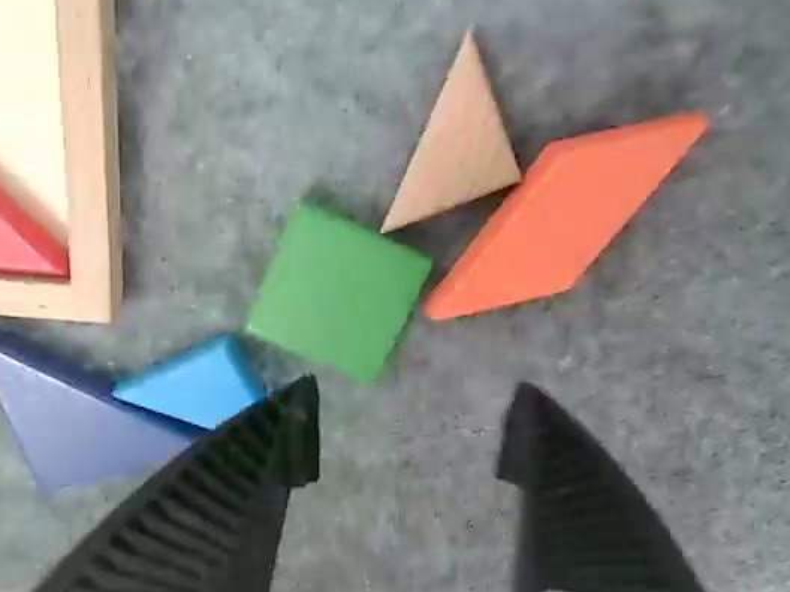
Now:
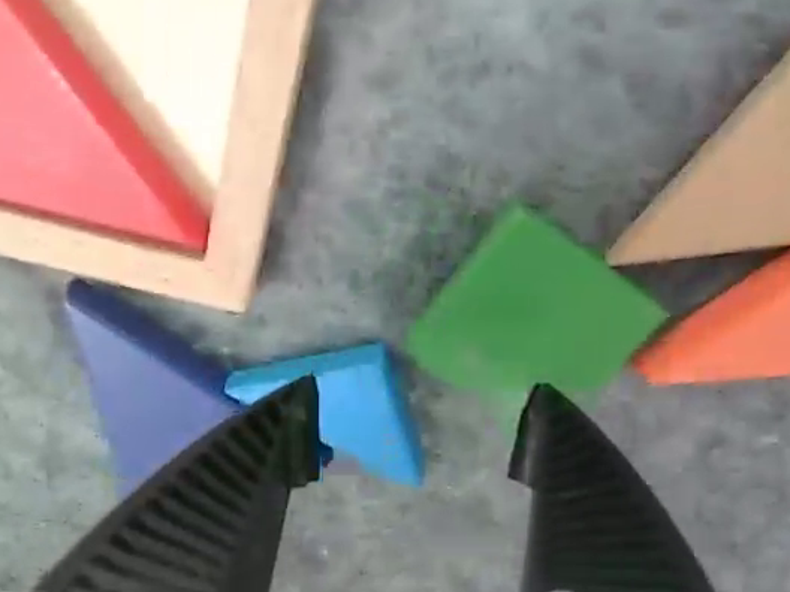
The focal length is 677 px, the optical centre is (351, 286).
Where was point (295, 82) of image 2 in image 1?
[107, 135]
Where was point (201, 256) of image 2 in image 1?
[66, 281]
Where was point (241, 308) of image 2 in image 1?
[107, 319]
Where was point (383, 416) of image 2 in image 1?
[241, 393]
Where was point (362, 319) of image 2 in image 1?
[210, 316]
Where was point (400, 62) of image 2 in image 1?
[188, 110]
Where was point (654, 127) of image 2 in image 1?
[385, 125]
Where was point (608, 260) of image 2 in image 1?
[381, 231]
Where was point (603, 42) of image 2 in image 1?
[328, 70]
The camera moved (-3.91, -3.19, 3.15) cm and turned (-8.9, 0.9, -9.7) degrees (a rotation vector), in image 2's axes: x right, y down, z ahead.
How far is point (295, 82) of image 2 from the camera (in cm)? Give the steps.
Same point in image 1: (107, 135)
Lens distortion: small
Corrected for the turn = (107, 135) rotated by (8.9, -0.9, 9.7) degrees = (121, -24)
Disparity in x = 121 - 295 = -174 px
Pixels from centre = 121 - 351 = -230 px
Depth = (focal length × move right - pixels from centre × move ahead) / disparity = (677 × (-3.91) - (-230) × 3.15) / (-174) = (-2647.07 - (-724.5)) / (-174) = -1922.57 / (-174) = 11.0 cm
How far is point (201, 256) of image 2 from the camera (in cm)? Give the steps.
Same point in image 1: (66, 281)
Lens distortion: small
Corrected for the turn = (66, 281) rotated by (8.9, -0.9, 9.7) degrees = (62, 124)
Disparity in x = 62 - 201 = -139 px
Pixels from centre = 62 - 351 = -289 px
Depth = (focal length × move right - pixels from centre × move ahead) / disparity = (677 × (-3.91) - (-289) × 3.15) / (-139) = (-2647.07 - (-910.35)) / (-139) = -1736.72 / (-139) = 12.5 cm
